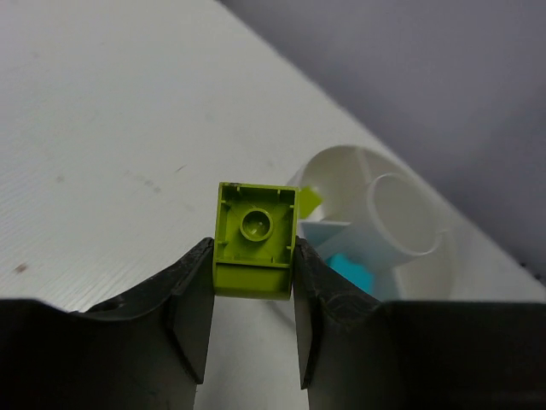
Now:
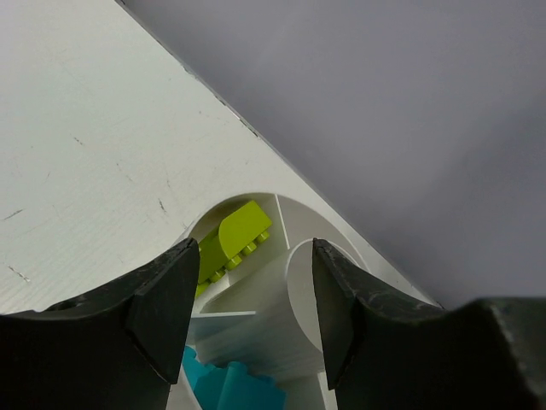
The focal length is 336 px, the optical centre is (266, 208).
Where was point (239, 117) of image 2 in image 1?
[323, 91]
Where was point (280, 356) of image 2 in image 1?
[369, 250]
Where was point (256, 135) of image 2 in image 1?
[338, 105]
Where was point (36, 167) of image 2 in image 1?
[187, 138]
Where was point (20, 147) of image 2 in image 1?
[176, 124]
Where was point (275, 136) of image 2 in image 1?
[354, 105]
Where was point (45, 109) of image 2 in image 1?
[187, 97]
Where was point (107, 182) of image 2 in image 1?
[232, 147]
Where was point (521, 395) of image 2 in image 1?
on the gripper
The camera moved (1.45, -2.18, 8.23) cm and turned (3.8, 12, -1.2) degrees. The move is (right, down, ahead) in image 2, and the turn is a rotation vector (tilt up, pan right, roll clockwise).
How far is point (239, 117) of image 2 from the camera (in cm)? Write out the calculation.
Same point in image 1: (323, 91)
Lens distortion: small
With the camera's turn undone = (323, 91) rotated by (-3.8, -12, 1.2) degrees = (254, 117)
Parallax in x = 254 − 239 = 15 px
Pixels from centre = 254 − 266 = -12 px
Depth = (focal length × move right − pixels from centre × move ahead) ÷ parallax = (336 × 1.45 − (-12) × 8.23) ÷ 15 = (487.2 − (-98.76)) ÷ 15 = 585.96 ÷ 15 = 39.1 cm
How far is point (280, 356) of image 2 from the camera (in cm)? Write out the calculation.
Same point in image 1: (369, 250)
Lens distortion: small
With the camera's turn undone = (369, 250) rotated by (-3.8, -12, 1.2) degrees = (295, 272)
Parallax in y = 272 − 356 = -84 px
Pixels from centre = 272 − 208 = 64 px
Depth = (focal length × move down − pixels from centre × move ahead) ÷ parallax = (336 × (-2.18) − 64 × 8.23) ÷ (-84) = (-732.48 − 526.72) ÷ (-84) = -1259.2 ÷ (-84) = 15.0 cm
